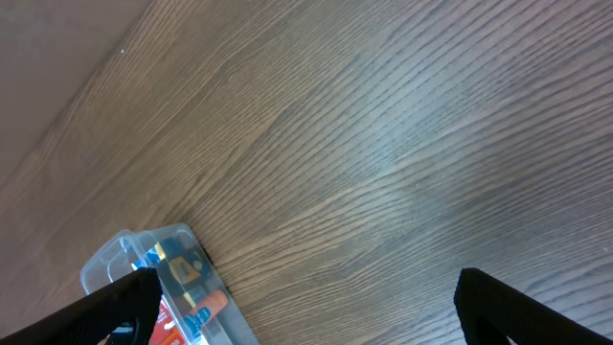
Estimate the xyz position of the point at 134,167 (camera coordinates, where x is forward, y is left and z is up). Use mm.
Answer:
(504, 276, 7)

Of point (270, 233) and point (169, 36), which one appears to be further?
point (169, 36)

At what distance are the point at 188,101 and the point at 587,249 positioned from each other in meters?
0.488

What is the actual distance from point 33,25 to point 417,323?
0.614m

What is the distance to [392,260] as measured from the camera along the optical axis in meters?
0.351

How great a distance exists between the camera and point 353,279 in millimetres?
371

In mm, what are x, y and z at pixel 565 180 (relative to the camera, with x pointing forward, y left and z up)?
(281, -239, -9)

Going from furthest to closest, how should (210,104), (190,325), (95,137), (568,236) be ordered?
1. (95,137)
2. (210,104)
3. (190,325)
4. (568,236)

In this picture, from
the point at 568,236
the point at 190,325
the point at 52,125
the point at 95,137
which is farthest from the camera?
the point at 52,125

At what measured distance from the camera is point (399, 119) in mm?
334

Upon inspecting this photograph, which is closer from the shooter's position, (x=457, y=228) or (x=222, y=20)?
(x=457, y=228)

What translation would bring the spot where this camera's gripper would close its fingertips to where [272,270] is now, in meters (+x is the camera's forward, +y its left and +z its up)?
(0.322, 0.042, -0.098)

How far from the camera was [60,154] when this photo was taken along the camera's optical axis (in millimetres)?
583

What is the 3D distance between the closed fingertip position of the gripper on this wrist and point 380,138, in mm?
273

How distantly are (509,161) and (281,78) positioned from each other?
26.5 centimetres

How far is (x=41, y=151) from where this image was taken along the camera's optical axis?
608 mm

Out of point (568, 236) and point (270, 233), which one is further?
point (270, 233)

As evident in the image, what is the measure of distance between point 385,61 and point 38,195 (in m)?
0.711

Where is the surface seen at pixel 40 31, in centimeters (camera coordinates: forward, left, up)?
(42.4, 36.2, 19.3)

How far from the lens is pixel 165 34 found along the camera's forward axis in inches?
17.87

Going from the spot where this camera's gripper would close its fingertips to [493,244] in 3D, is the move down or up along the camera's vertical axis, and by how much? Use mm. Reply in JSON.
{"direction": "down", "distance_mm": 39}

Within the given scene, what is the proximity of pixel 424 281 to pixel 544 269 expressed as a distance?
0.111 meters

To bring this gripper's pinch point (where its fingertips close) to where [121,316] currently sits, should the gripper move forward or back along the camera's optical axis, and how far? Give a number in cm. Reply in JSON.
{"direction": "back", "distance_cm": 1.8}

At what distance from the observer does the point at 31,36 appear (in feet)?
1.397

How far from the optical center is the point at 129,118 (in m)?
0.500

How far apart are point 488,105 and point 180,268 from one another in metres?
0.405

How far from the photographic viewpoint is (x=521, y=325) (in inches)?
2.62
